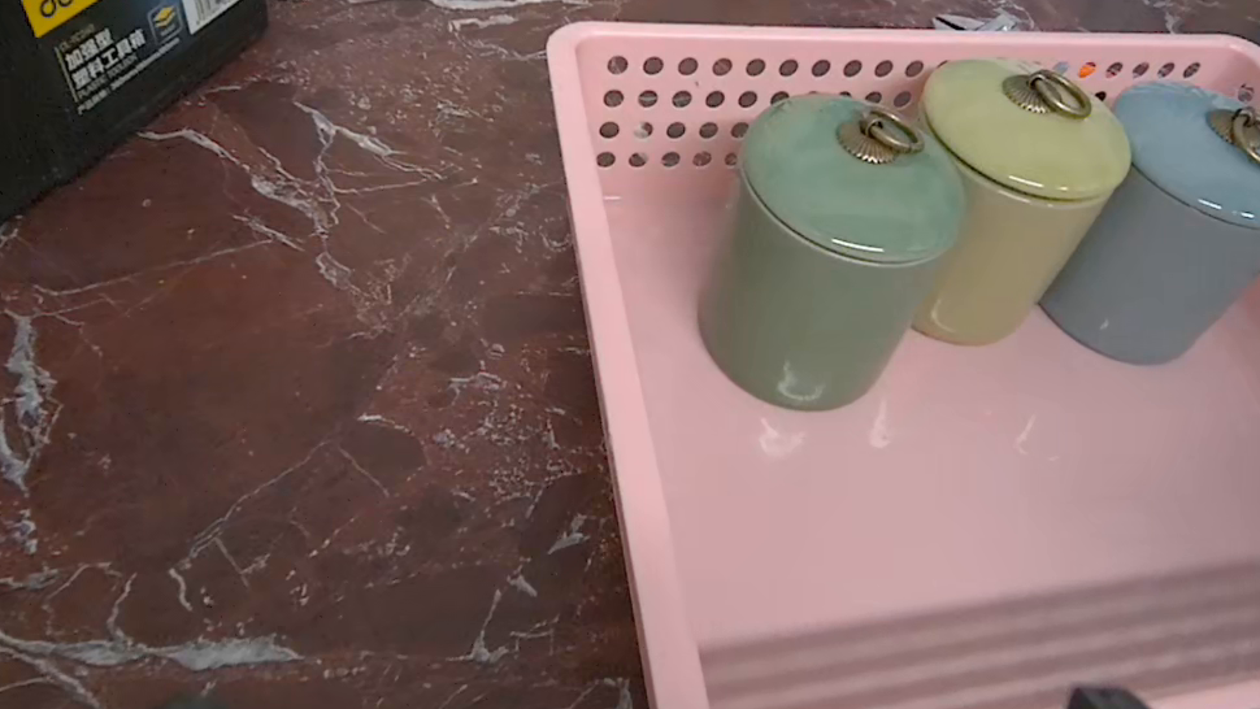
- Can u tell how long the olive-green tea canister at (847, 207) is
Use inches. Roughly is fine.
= 4
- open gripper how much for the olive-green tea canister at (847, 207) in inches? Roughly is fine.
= 3
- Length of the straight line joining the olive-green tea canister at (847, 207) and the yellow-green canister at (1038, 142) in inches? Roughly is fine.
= 3
